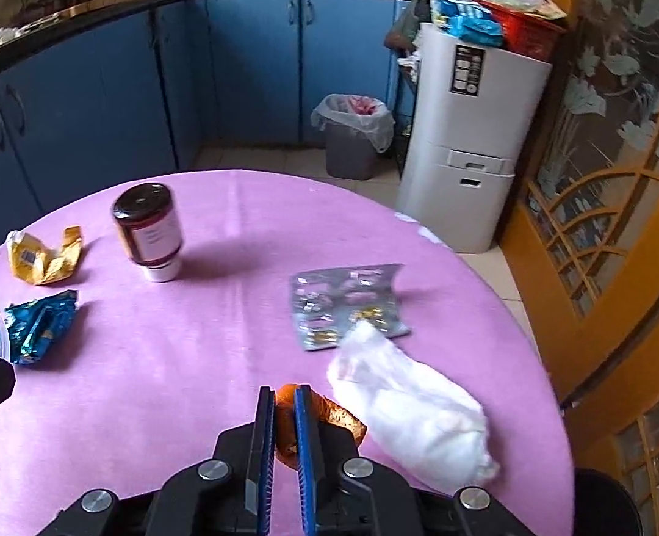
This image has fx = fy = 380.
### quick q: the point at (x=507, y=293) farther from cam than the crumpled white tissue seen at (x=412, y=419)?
Yes.

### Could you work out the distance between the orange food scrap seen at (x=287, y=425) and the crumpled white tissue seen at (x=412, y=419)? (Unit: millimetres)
I'd say 99 millimetres.

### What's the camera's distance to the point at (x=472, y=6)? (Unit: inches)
That's 28.2 inches.

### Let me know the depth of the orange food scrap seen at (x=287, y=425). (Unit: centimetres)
10.3 centimetres or so.

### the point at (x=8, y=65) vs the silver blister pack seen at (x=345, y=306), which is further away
That would be the point at (x=8, y=65).

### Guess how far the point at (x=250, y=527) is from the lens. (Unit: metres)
I'd estimate 0.059 metres.

